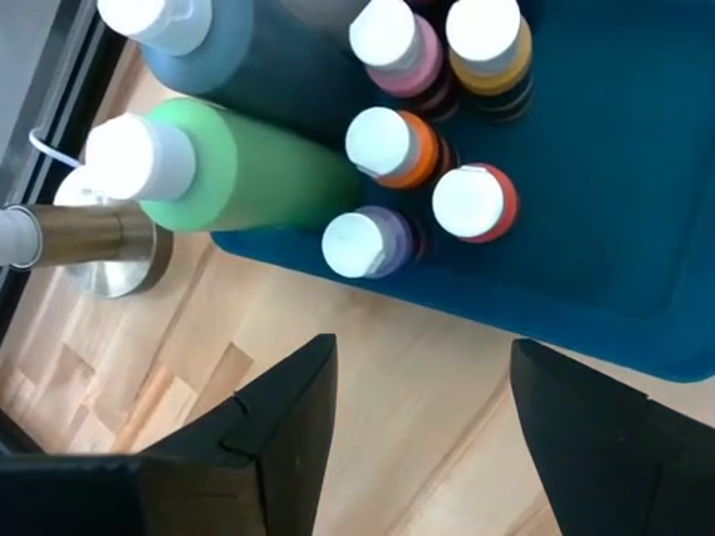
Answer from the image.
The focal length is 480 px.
Operator: Would a line sliding down from the top of the photo reach the large green bottle at [219, 171] before the white cap at [166, 23]?
Robot: No
Operator: If the white cap at [166, 23] were dragged vertically to the bottom of the photo, would the bottom-left quarter contain it?
Robot: Yes
Operator: If the white cap at [166, 23] were pushed directly toward the centre of the photo, which way would it move in the image, left or right?
Robot: Right
